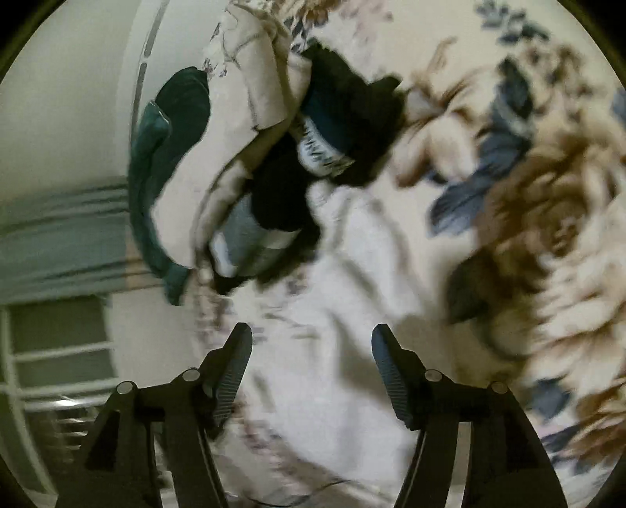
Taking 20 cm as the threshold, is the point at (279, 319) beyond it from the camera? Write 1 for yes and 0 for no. 1
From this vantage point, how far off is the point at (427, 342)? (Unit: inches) Its depth is about 6.6 in.
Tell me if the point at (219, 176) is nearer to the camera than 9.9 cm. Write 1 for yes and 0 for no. 0
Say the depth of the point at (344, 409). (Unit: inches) Roughly 10.0 in from the viewpoint.
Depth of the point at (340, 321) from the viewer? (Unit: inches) It's about 9.5 in away.
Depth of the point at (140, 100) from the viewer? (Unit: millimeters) Somewhere near 851 mm.
